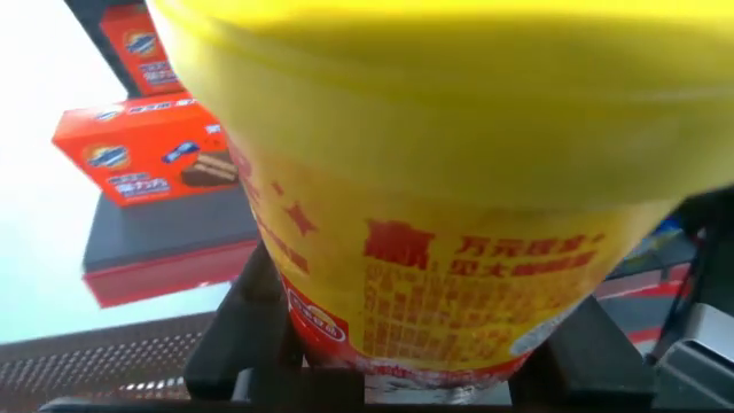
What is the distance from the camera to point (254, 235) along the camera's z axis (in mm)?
383

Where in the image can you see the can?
[460,230]

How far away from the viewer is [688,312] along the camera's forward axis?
559 mm
